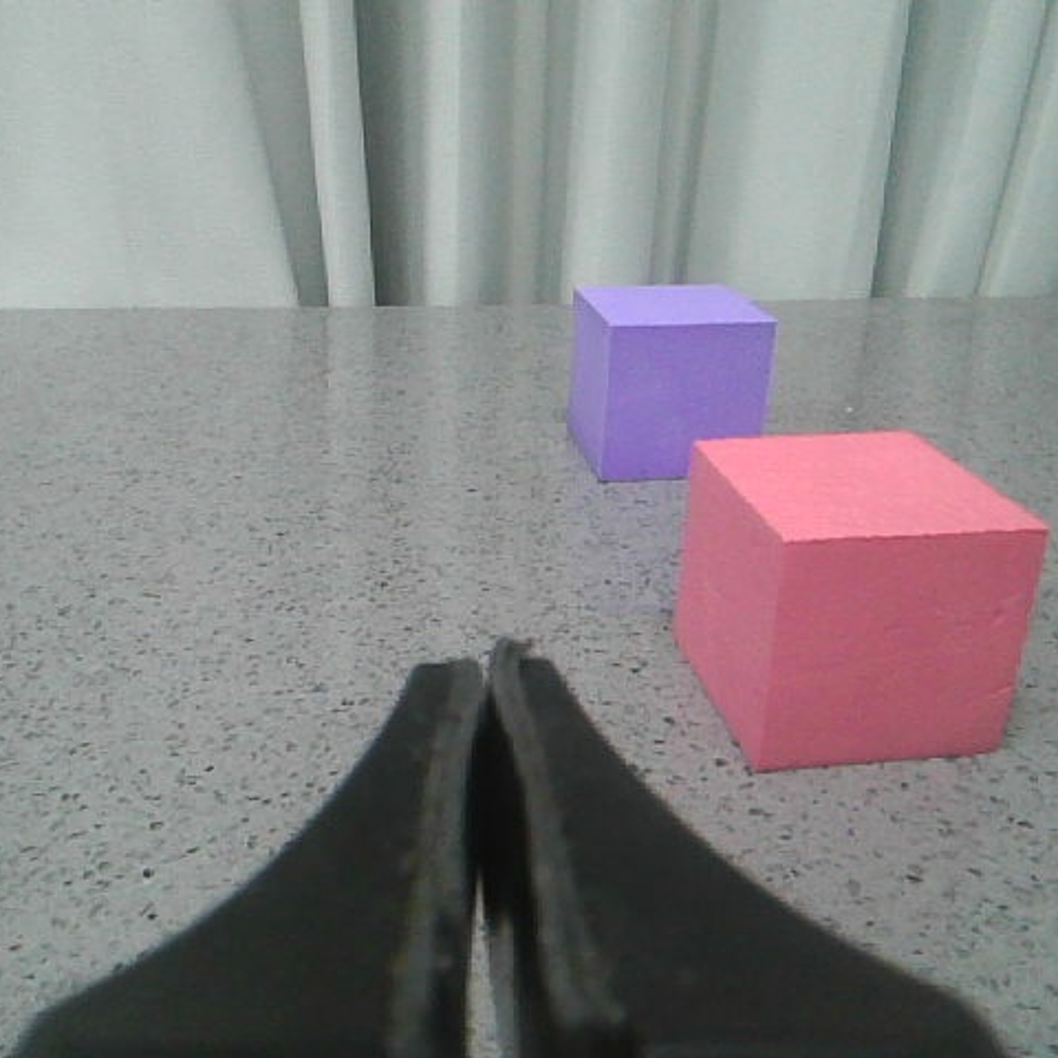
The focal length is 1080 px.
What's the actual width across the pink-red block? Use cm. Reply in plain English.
The pink-red block is roughly 8.6 cm across.
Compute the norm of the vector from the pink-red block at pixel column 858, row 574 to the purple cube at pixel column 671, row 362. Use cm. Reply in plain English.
A straight line from the pink-red block at pixel column 858, row 574 to the purple cube at pixel column 671, row 362 would be 16.7 cm long.
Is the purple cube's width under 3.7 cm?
No
